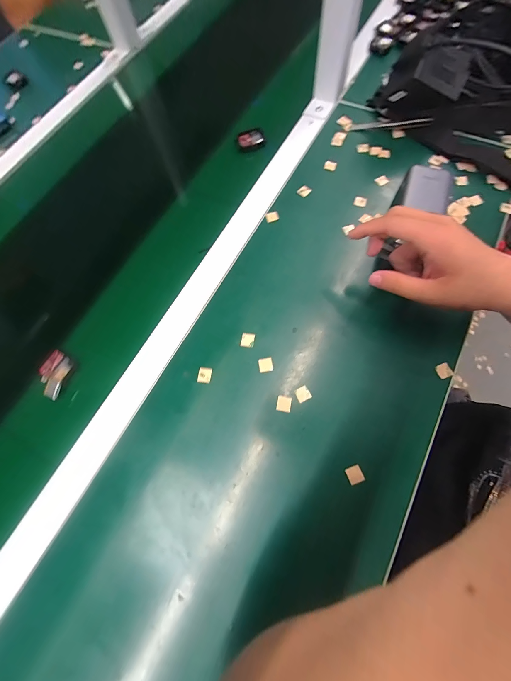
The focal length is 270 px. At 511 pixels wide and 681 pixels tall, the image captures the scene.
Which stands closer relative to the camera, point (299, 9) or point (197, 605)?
point (197, 605)

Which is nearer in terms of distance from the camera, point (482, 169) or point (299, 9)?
point (482, 169)

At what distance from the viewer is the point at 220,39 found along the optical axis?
98.0 centimetres

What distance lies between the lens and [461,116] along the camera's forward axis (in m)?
0.400

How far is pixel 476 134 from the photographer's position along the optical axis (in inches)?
16.50

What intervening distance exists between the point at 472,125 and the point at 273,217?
33.7 cm

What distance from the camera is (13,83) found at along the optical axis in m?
0.561

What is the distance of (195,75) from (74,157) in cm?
79.8

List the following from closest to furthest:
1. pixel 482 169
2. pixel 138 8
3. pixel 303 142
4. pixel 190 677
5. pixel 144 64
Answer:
pixel 190 677 → pixel 482 169 → pixel 303 142 → pixel 144 64 → pixel 138 8

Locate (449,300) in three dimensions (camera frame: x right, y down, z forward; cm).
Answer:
(17.8, -3.7, 24.9)

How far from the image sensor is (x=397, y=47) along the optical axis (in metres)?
0.497

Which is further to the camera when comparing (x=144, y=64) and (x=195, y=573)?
(x=144, y=64)

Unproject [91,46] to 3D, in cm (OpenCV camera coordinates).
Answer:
(-35.8, -64.3, 59.5)

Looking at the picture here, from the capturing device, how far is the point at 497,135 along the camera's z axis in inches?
16.26

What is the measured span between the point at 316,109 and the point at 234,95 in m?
1.022

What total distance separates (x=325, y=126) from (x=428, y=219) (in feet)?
1.069

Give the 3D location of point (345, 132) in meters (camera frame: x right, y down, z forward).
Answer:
(0.147, -0.340, 0.443)

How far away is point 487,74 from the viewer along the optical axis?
38.8 centimetres

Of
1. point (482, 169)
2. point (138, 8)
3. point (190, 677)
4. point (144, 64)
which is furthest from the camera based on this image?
point (138, 8)

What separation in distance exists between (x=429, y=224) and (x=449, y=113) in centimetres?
29.9

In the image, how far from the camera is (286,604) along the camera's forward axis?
10.46 inches

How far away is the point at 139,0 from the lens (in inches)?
26.64
